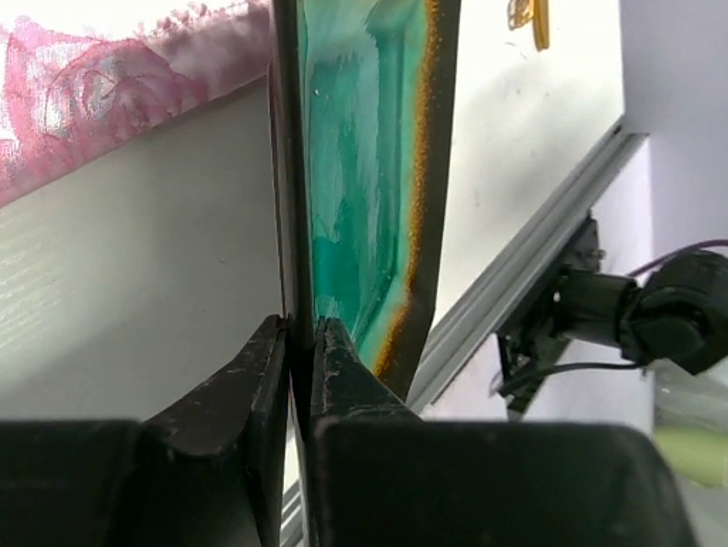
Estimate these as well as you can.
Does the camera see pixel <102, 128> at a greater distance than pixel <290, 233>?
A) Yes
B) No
A
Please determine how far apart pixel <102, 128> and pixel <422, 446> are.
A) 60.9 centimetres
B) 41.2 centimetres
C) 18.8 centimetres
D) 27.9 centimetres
C
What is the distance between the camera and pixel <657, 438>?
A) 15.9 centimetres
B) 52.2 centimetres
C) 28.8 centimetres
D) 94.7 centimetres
D
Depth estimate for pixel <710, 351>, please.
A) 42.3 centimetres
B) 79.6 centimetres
A
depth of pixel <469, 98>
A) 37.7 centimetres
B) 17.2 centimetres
A
